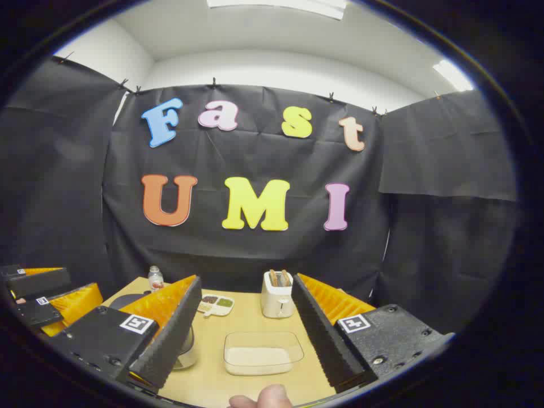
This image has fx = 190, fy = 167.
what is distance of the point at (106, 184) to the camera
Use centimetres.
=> 71 cm
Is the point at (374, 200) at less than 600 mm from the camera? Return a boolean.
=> False
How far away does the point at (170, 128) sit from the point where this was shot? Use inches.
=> 35 in
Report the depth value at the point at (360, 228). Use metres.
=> 1.09 m
